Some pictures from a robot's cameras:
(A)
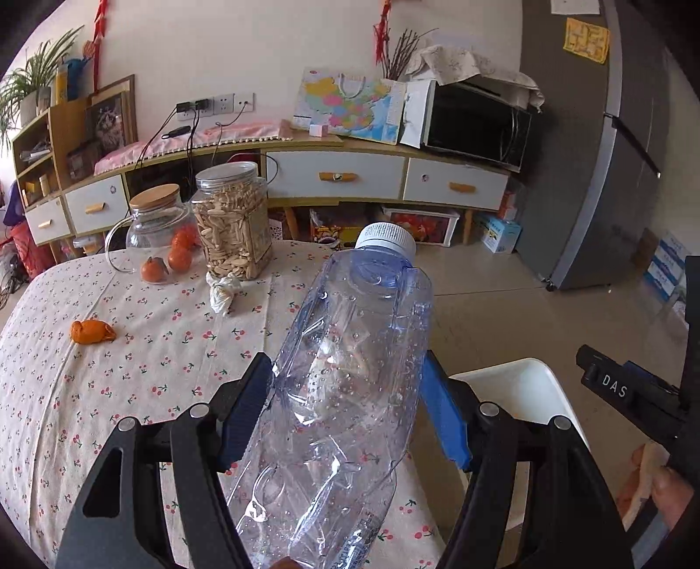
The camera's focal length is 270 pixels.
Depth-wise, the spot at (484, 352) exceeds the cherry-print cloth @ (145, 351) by 44 cm.
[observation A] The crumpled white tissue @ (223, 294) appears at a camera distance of 31 cm.
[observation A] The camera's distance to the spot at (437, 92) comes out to 65 cm.
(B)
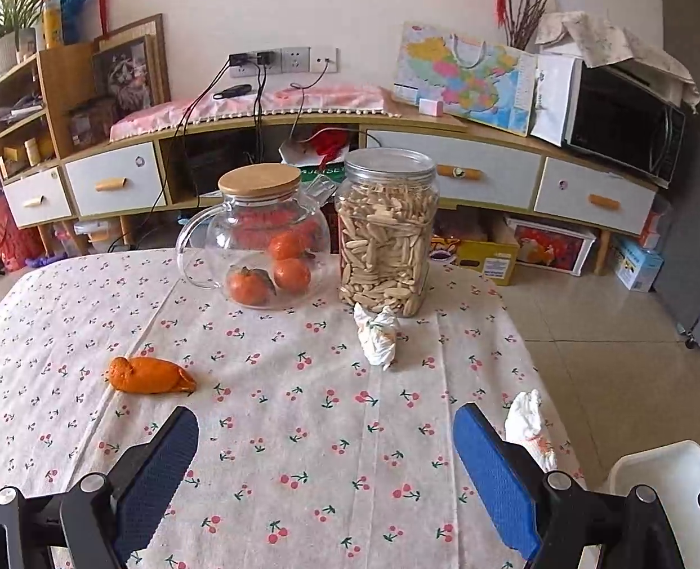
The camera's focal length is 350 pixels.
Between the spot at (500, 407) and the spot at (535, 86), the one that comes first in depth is the spot at (500, 407).
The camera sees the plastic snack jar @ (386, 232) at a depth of 31 cm.
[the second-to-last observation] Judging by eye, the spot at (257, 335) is 29 cm from the camera.
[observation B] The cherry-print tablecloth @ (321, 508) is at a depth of 20 cm.
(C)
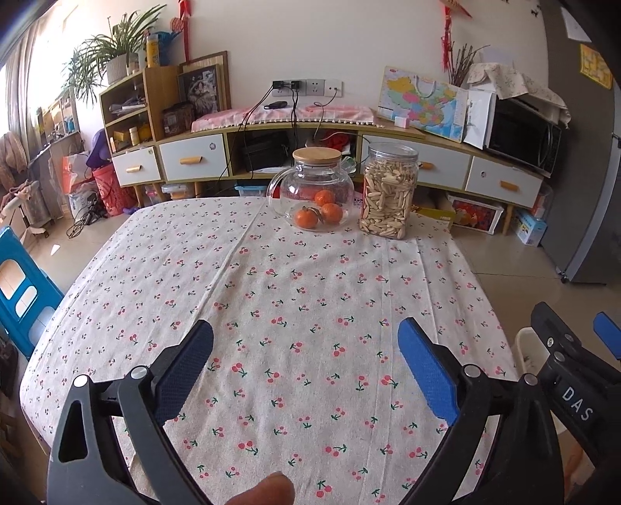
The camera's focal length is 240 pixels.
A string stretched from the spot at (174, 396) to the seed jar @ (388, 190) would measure 37 cm.
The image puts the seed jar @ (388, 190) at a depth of 35 cm.
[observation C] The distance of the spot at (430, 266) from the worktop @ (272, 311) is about 25 cm.
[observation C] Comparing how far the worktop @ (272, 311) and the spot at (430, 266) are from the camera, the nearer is the worktop @ (272, 311).
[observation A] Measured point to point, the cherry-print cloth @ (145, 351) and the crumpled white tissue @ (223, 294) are 13 cm apart.
